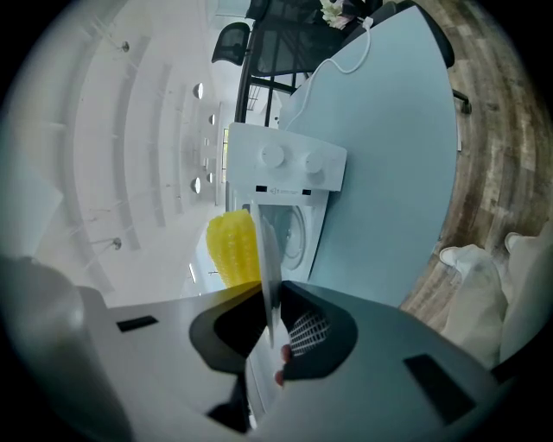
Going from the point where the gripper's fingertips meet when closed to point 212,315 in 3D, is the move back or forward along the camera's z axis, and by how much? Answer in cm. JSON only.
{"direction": "back", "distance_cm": 5.4}

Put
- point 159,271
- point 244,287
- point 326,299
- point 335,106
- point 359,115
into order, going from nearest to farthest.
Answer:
point 326,299 → point 244,287 → point 359,115 → point 335,106 → point 159,271

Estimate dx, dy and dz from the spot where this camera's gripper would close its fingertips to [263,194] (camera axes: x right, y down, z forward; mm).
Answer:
(-20, -99, 144)

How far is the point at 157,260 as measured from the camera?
8.593 feet

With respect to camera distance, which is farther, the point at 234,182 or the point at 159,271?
the point at 159,271

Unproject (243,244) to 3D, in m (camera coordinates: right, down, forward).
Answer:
(-0.028, 0.022, 0.105)

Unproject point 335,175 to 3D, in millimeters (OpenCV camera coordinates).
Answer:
(124, -91, 255)

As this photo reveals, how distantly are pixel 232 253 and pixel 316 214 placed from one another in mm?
256

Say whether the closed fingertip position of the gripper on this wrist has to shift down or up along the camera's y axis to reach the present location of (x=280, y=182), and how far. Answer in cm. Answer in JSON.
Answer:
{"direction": "up", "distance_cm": 11.9}

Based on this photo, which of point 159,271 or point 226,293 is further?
point 159,271

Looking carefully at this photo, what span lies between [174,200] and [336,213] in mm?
5543

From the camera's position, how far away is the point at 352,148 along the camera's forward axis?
0.24 meters

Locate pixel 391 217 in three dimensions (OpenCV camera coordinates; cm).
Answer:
(19.1, -0.2, 17.7)

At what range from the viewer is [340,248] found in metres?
0.29

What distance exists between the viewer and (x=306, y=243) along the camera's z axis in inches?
14.00

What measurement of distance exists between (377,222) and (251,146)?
0.826 ft

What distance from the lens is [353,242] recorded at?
0.25 metres

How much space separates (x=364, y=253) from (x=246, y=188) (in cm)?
26.0

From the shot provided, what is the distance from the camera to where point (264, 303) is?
0.291ft

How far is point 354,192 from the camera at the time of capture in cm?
25.0

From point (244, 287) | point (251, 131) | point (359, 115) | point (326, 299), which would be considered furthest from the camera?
point (359, 115)

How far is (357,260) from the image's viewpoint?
24.1 centimetres

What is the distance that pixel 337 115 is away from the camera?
267 mm

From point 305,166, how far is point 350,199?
12.8 centimetres

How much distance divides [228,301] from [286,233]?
0.40m

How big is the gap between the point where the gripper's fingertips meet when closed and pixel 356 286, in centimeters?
23.8

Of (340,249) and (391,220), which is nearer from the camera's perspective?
(391,220)
